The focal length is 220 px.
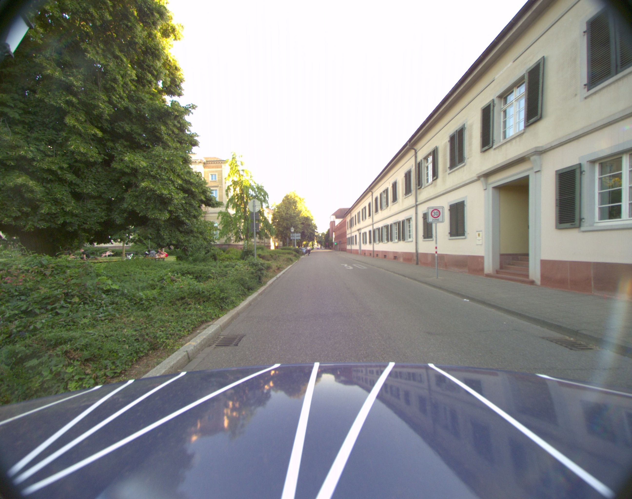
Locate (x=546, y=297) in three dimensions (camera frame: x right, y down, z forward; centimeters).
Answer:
(618, 122, 600)

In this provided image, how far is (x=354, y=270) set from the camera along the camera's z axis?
595 inches

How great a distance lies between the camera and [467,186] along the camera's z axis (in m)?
9.74

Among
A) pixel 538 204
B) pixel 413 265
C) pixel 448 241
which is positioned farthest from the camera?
pixel 413 265

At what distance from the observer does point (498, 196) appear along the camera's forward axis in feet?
27.7

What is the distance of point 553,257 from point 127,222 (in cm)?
1526

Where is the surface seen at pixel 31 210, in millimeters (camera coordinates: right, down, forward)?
(-8290, -1200, 6427)

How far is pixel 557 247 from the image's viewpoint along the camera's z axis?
619 centimetres

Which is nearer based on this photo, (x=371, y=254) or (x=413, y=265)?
(x=413, y=265)

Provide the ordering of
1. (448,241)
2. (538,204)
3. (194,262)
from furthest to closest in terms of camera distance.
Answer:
(448,241), (194,262), (538,204)

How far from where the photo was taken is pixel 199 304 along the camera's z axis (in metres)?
4.87

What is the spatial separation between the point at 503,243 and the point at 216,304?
10.2 m

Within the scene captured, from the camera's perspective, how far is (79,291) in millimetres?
3605

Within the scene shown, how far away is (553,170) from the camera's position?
6.26 meters

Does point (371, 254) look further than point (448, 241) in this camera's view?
Yes

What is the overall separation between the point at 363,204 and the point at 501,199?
23520mm

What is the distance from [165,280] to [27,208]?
4.71 m

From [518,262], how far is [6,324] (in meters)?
12.9

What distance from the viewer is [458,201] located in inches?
413

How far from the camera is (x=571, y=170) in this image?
5.80m

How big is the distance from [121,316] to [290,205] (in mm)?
48405

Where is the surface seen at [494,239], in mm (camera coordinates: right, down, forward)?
(6789, -482, 8494)

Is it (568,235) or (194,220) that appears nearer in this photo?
(568,235)
